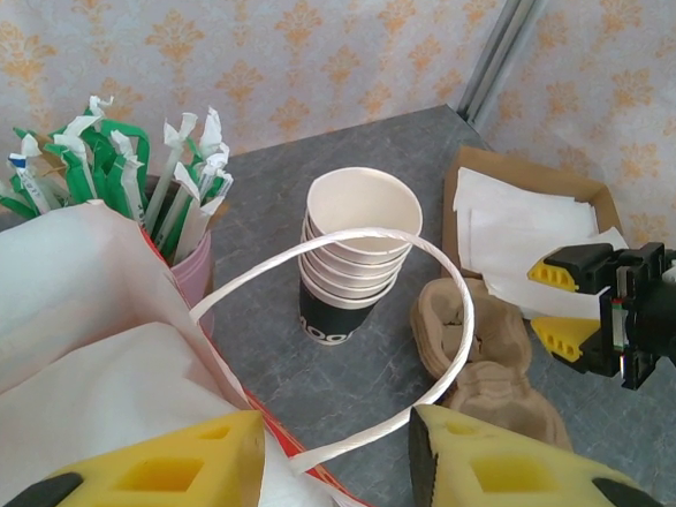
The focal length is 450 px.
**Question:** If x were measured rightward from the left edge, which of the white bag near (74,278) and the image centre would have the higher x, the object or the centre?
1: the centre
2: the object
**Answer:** 1

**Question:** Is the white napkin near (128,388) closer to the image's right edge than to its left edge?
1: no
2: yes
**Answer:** 1

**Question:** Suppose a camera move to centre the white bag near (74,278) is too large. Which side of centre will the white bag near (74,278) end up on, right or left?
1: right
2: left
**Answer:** 1

